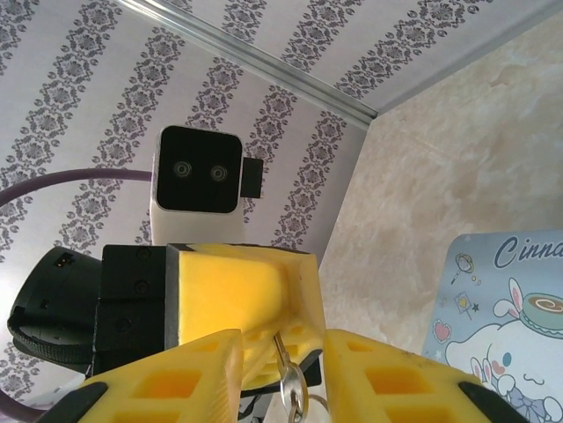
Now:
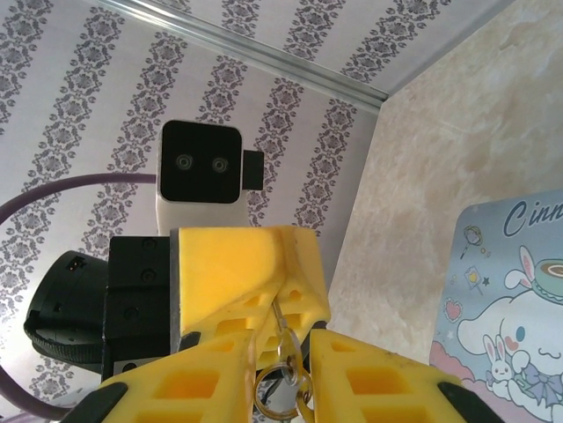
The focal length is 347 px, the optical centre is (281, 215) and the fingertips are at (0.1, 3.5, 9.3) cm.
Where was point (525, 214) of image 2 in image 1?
[516, 249]
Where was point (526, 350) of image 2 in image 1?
[512, 374]
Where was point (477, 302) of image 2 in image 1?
[466, 326]
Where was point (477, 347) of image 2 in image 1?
[464, 368]
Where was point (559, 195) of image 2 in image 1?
[548, 235]
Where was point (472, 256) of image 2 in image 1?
[463, 283]
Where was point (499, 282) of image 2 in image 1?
[488, 309]
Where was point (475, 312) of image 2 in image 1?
[464, 335]
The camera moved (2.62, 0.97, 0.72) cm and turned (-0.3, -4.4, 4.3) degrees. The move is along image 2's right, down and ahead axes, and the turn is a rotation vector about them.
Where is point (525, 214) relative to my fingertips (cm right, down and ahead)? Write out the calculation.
Match in image 1: (516, 249)
Lens distortion: small
Without the rotation = (516, 249) rotated by (0.3, 4.4, -4.3) degrees = (559, 229)
Shift in x = 559 − 525 = 34 px
Pixels from centre = 559 − 281 = 278 px
Depth = (focal length × move right − pixels from centre × move ahead) ÷ shift = (347 × 2.62 − 278 × 0.72) ÷ 34 = (909.14 − 200.16) ÷ 34 = 708.98 ÷ 34 = 20.9 cm
Right of the camera ≈ 14.9 cm
Down from the camera ≈ 0.0 cm
From the fingertips = (right, down, depth) − fingertips = (14.9, 0.0, 20.9) − (0.1, 3.5, 9.3) = (14.8, -3.5, 11.6) cm
If I closed now, would that point be between the fingertips? no
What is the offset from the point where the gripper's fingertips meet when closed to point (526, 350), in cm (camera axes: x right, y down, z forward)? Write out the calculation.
Match in image 1: (512, 374)
Lens distortion: small
Without the rotation = (512, 374) rotated by (0.3, 4.4, -4.3) degrees = (564, 361)
Shift in x = 564 − 526 = 38 px
Pixels from centre = 564 − 281 = 283 px
Depth = (focal length × move right − pixels from centre × move ahead) ÷ shift = (347 × 2.62 − 283 × 0.72) ÷ 38 = (909.14 − 203.76) ÷ 38 = 705.38 ÷ 38 = 18.6 cm
Right of the camera ≈ 13.3 cm
Down from the camera ≈ 7.3 cm
From the fingertips = (right, down, depth) − fingertips = (13.3, 7.3, 18.6) − (0.1, 3.5, 9.3) = (13.2, 3.8, 9.3) cm
If I closed now, would that point be between the fingertips? no
